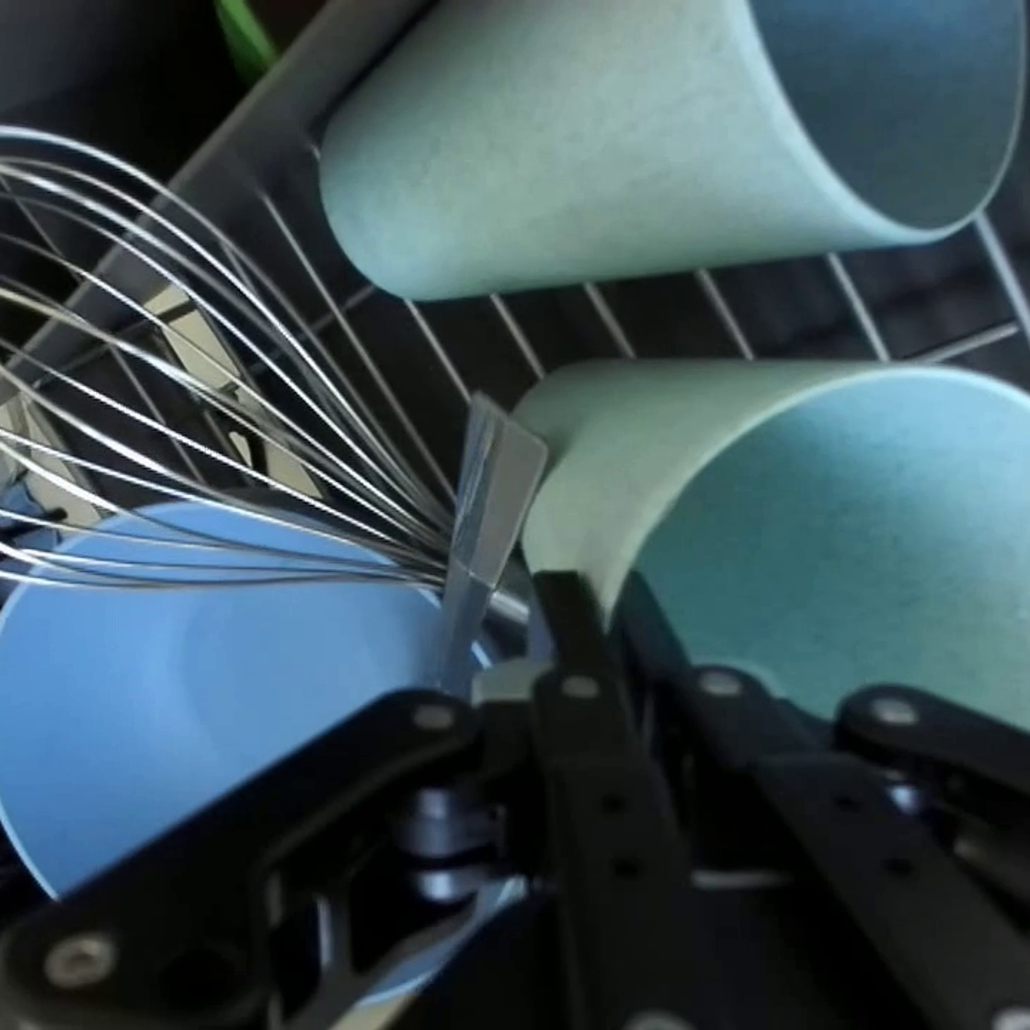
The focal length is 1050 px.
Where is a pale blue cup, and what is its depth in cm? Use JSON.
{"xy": [575, 140], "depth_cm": 17.8}
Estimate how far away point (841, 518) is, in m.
0.214
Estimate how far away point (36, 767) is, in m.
0.338
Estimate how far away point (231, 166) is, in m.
0.223
